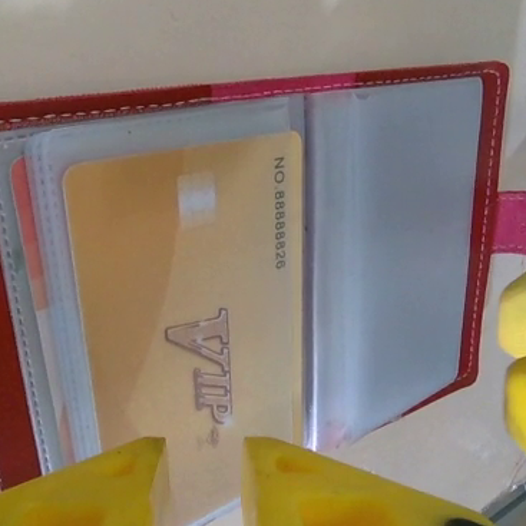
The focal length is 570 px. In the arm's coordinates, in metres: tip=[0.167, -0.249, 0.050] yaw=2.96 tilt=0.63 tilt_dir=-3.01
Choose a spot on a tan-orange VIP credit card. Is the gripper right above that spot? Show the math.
Tan-orange VIP credit card: pixel (181, 300)
Going straight down, the gripper lands at: (140, 409)
Offset right in the image ~ 0.009 m
Offset up in the image ~ 0.021 m
Image right, in the arm's axes = (cos(yaw), sin(yaw)) = (cos(2.96), sin(2.96)) = (-0.984, 0.181)
Image up, in the arm's axes = (-sin(yaw), cos(yaw)) = (-0.181, -0.984)
Move = offset right * image right + offset up * image up = 0.009 * (-0.984, 0.181) + 0.021 * (-0.181, -0.984) = (-0.013, -0.019) m
Target = tip + move = (0.167, -0.249) + (-0.013, -0.019) = (0.154, -0.268) m
Length of the move = sqrt((-0.013)**2 + (-0.019)**2) = 0.023 m
Lined up (within 0.02 m)? 0.023 >= 0.02, so no
